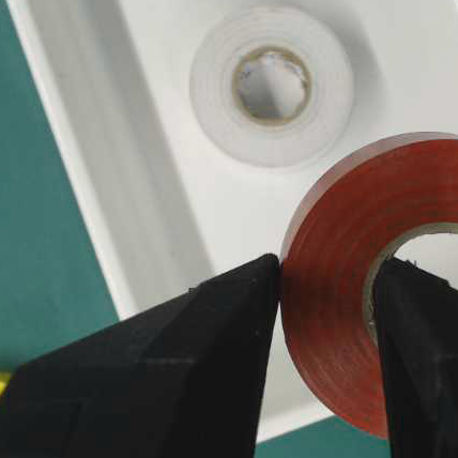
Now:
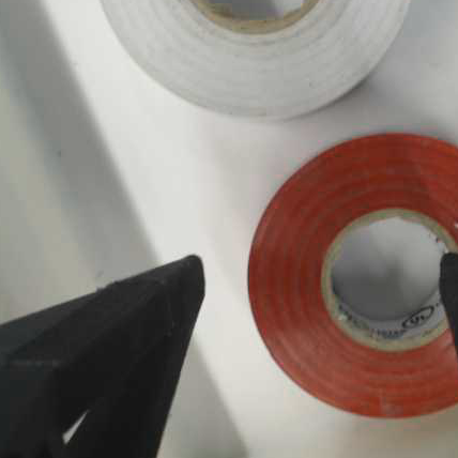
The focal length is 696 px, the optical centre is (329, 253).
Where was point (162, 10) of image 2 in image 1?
[223, 111]
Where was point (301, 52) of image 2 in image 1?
[293, 136]
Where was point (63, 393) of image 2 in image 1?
on the gripper
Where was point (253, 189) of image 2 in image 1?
[262, 209]
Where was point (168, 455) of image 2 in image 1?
hidden
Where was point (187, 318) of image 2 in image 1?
on the gripper
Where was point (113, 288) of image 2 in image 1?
on the gripper
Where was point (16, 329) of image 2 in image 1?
on the gripper
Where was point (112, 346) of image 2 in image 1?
on the gripper
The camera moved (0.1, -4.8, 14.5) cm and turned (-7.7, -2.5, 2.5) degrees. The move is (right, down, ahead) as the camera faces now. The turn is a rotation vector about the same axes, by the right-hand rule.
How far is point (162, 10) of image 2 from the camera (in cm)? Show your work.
In image 1: (223, 111)
Lens distortion: small
With the camera's turn undone = (223, 111) rotated by (7.7, 2.5, -2.5) degrees = (242, 16)
Disparity in x = 242 - 162 = 80 px
Pixels from centre = 242 - 329 = -87 px
Depth = (focal length * move right - pixels from centre * move ahead) / disparity = (696 * 0.1 - (-87) * 14.5) / 80 = (69.6 - (-1261.5)) / 80 = 1331.1 / 80 = 16.6 cm
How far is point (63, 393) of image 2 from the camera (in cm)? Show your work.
In image 1: it moves with the camera, so can't triangulate
Depth by eye: about 9.0 cm
